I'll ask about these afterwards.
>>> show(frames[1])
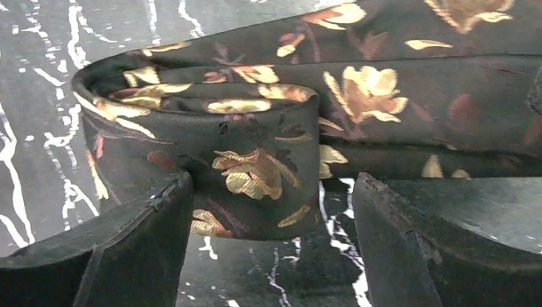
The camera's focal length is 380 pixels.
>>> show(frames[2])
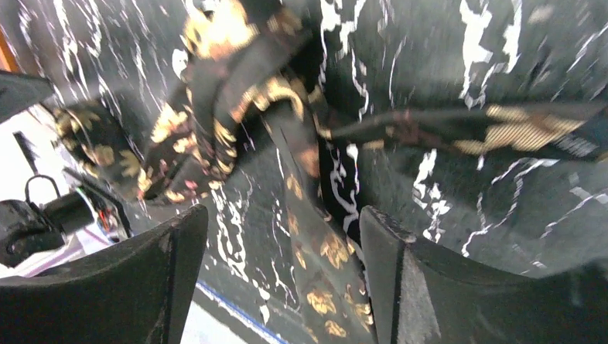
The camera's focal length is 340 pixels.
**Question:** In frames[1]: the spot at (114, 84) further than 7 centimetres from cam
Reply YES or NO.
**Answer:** YES

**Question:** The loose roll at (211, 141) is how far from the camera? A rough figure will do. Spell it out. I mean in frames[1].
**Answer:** thirteen centimetres

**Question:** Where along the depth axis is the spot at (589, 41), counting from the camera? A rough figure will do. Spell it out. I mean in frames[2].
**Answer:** eleven centimetres

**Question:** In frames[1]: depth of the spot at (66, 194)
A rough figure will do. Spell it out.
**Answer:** twenty-three centimetres

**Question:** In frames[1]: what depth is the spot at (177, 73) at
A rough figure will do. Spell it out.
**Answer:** seventeen centimetres

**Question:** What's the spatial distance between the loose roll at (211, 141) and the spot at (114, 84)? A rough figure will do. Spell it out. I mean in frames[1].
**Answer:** six centimetres

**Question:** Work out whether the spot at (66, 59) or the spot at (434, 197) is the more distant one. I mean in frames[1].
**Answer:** the spot at (66, 59)

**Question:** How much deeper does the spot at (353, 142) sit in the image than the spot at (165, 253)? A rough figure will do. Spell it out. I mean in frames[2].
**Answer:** eight centimetres

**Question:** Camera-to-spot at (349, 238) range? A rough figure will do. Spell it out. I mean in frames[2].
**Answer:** twenty-one centimetres

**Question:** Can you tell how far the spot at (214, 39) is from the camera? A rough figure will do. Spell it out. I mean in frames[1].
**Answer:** sixteen centimetres

